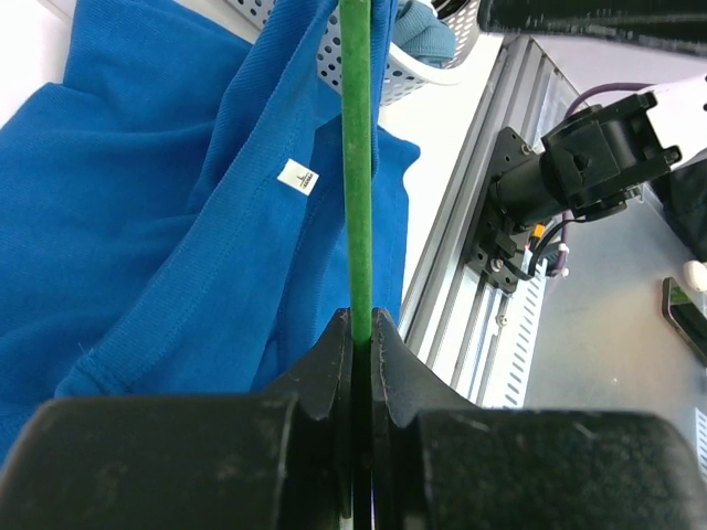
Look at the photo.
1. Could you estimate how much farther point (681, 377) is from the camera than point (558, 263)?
Just about 0.102 m.
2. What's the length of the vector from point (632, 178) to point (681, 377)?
Approximately 0.413 m.
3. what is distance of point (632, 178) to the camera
That's 0.333 m.
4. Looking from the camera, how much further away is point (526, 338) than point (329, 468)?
Depth difference is 0.372 m.
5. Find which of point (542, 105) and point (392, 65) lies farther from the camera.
I'd go with point (542, 105).
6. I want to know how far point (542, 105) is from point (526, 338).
Looks like 0.342 m.
